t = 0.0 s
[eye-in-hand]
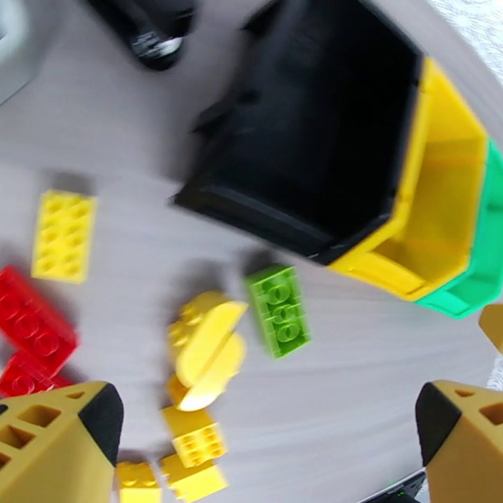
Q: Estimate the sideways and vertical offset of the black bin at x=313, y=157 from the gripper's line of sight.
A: Right by 0.042 metres; up by 0.022 metres
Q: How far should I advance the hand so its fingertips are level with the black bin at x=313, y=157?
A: 0.210 metres
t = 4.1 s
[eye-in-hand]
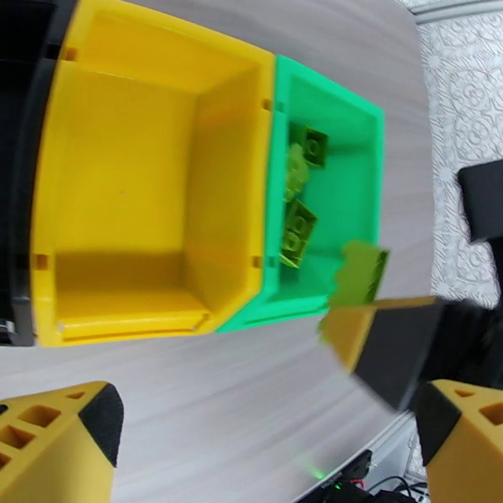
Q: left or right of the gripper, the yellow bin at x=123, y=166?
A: Left
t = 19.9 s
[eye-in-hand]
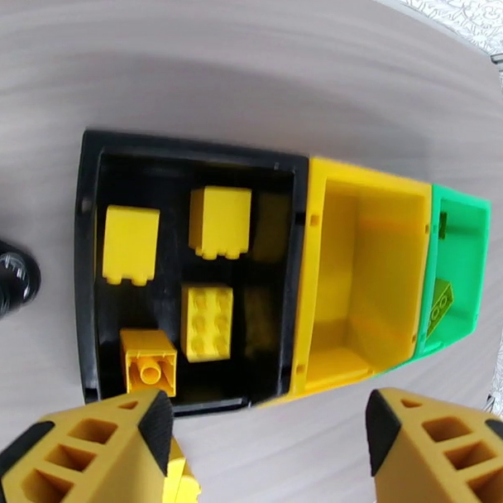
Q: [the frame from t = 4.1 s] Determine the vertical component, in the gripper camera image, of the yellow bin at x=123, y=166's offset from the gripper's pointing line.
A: Up by 0.032 metres
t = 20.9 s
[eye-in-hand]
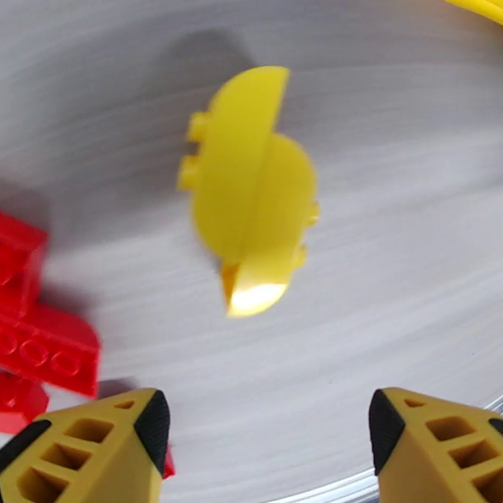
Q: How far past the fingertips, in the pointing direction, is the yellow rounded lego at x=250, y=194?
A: 0.043 metres
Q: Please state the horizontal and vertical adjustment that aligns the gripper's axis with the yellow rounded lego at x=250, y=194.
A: Left by 0.005 metres; up by 0.049 metres
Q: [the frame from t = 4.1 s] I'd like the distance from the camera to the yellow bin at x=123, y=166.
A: 0.210 metres
